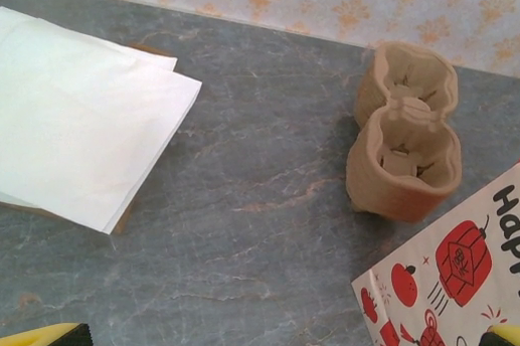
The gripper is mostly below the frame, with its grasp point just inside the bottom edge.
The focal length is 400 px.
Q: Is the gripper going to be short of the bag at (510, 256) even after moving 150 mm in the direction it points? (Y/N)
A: N
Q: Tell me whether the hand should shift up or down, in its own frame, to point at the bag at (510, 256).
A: down
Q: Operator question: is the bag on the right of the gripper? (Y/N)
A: Y
